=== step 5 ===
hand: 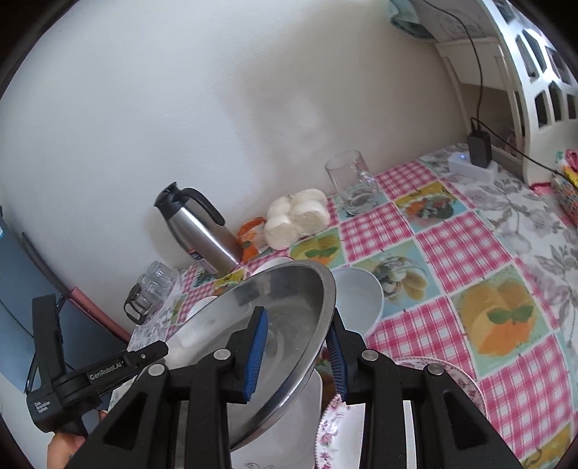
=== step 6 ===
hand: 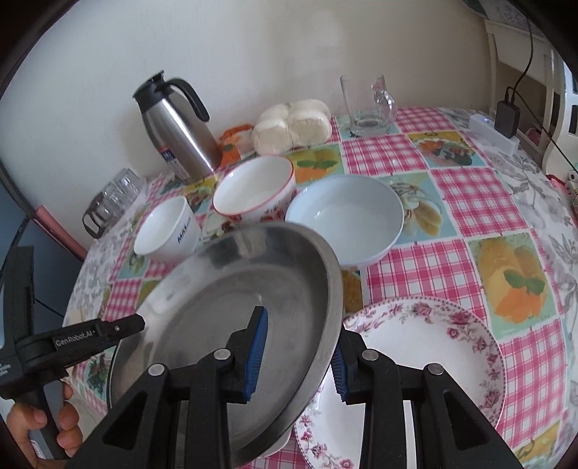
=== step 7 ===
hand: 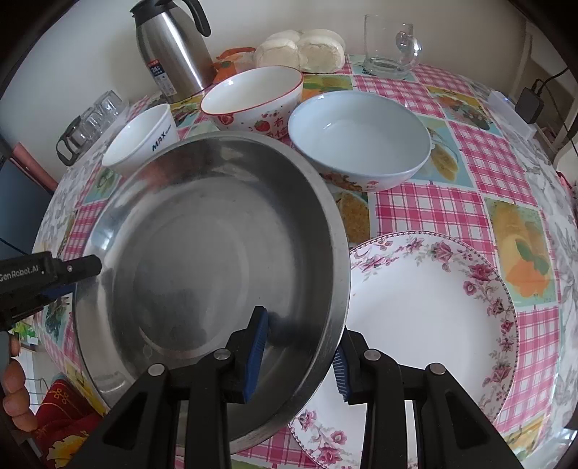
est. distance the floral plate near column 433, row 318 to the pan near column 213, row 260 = 16.8 cm
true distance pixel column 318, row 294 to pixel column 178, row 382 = 8.1 cm
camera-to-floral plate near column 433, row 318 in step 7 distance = 13.4 cm
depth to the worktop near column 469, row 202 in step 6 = 21.5 cm
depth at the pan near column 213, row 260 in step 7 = 15.6 cm
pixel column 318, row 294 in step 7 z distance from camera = 11.6 cm
